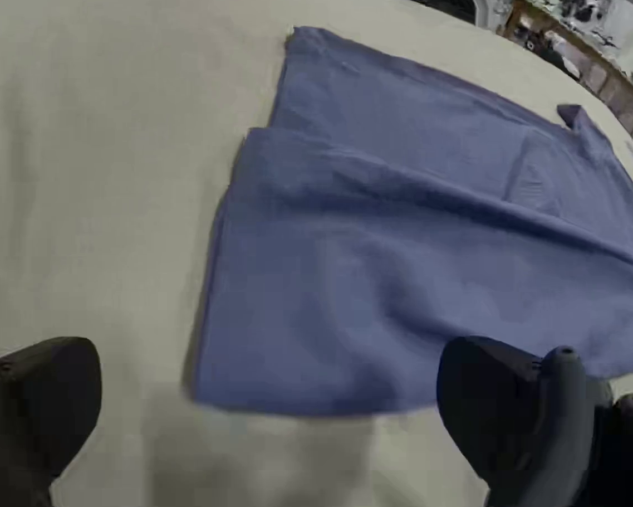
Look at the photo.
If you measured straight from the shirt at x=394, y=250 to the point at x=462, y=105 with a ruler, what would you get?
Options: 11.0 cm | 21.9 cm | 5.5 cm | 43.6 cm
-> 21.9 cm
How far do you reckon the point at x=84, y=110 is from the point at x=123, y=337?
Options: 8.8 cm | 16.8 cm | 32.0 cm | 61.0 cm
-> 16.8 cm
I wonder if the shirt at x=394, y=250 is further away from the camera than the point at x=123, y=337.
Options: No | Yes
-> Yes
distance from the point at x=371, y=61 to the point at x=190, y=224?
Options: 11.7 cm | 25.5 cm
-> 25.5 cm
